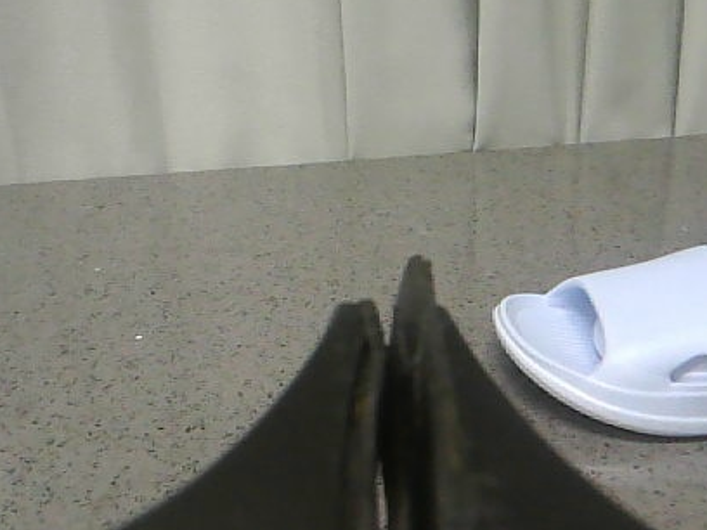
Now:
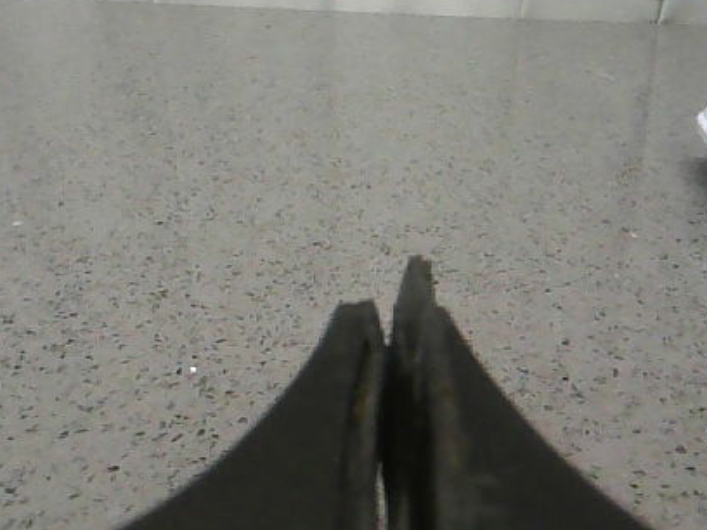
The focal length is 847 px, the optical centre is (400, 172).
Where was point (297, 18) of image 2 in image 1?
[129, 185]
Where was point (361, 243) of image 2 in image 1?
hidden
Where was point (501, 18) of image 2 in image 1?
[330, 160]
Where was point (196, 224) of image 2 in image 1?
[31, 506]
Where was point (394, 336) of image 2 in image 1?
on the gripper
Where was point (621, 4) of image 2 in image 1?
[438, 137]
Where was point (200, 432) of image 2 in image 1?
out of view
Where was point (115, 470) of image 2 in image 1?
out of view
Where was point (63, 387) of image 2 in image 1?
out of view
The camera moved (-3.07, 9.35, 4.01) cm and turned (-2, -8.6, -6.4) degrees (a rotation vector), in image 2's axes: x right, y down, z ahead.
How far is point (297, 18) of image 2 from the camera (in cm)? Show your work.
Match in image 1: (129, 185)
Lens distortion: small
Without the rotation = (129, 185) rotated by (2, 8.6, 6.4) degrees = (265, 133)
Disparity in y = 133 − 18 = 115 px
Pixels from centre = 133 − 172 = -39 px
Depth = (focal length × move down − pixels from centre × move ahead) ÷ disparity = (847 × 9.35 − (-39) × 4.01) ÷ 115 = (7919.45 − (-156.39)) ÷ 115 = 8075.84 ÷ 115 = 70.2 cm
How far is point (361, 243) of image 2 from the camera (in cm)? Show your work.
Match in image 1: hidden, so can't triangulate
Depth ≈ 34.3 cm
